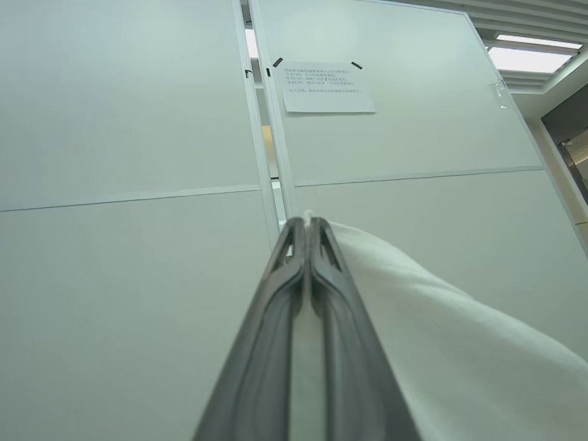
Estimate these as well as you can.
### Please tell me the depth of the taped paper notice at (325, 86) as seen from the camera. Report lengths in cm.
77.7

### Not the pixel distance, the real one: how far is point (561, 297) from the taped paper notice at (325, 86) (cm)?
78.7

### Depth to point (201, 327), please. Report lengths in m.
0.535

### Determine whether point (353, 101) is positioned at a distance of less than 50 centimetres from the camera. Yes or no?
no

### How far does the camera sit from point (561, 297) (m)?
0.704

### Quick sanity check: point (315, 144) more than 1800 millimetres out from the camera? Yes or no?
no

